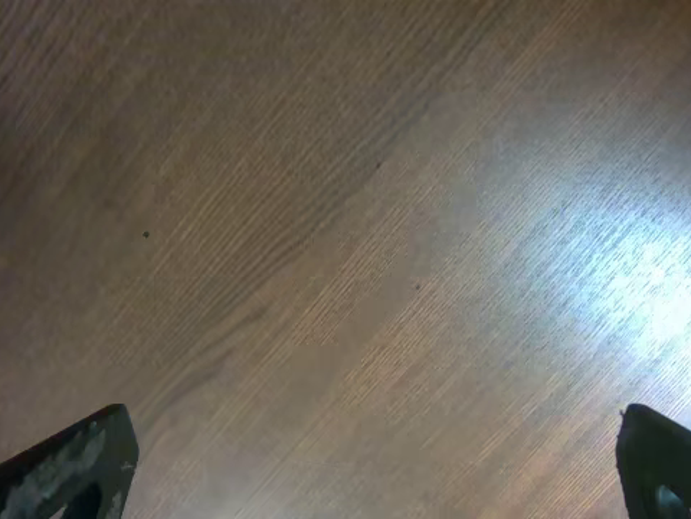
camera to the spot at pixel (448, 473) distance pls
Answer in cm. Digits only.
32.8
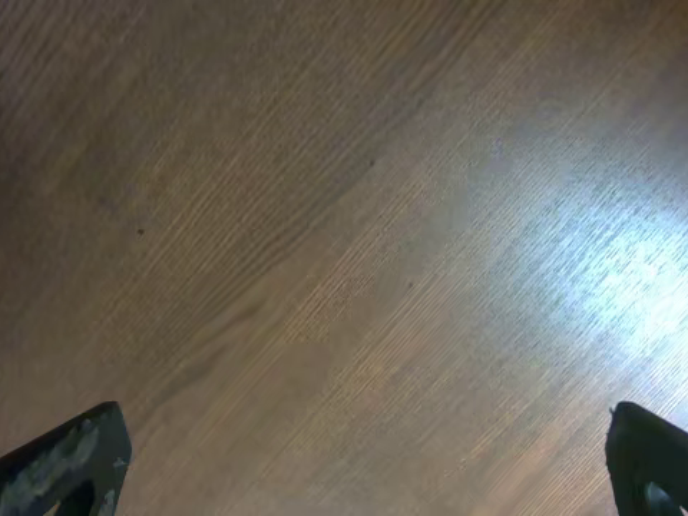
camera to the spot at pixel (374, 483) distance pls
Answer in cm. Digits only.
32.9
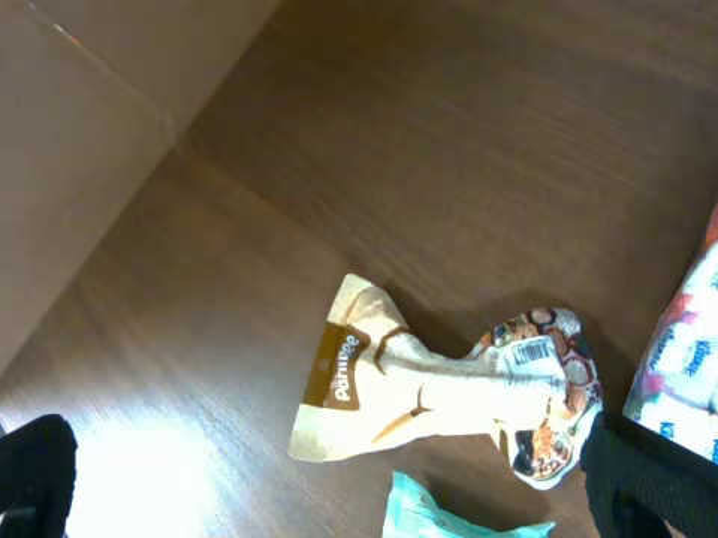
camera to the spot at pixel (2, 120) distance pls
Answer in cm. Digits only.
42.4
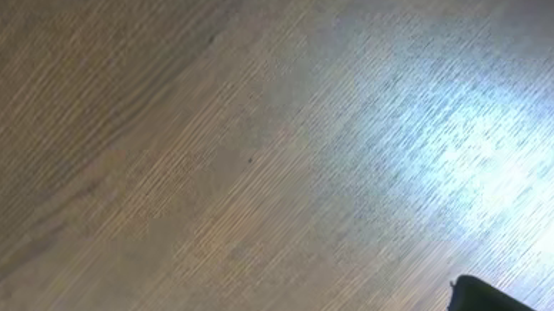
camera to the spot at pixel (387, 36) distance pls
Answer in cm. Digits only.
29.9
